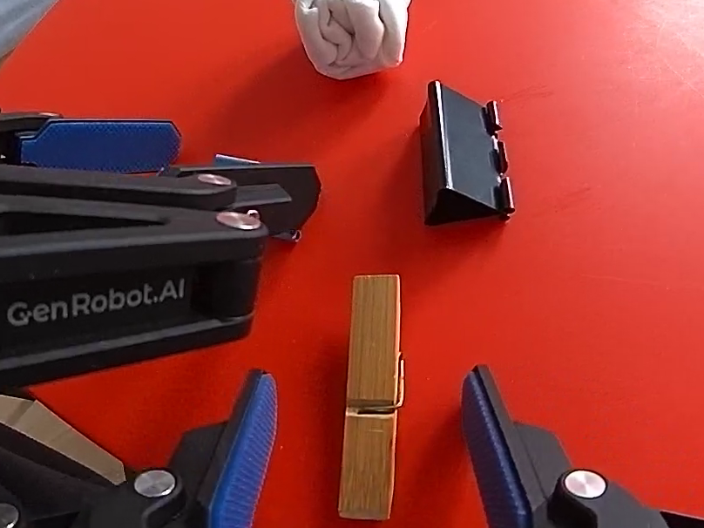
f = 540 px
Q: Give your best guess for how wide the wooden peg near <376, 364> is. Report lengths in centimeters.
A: A gripper closing on the wooden peg near <376, 364> needs an opening of about 1.3 cm.
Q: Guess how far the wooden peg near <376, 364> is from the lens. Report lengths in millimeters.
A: In camera coordinates, the wooden peg near <376, 364> has a depth of 126 mm.
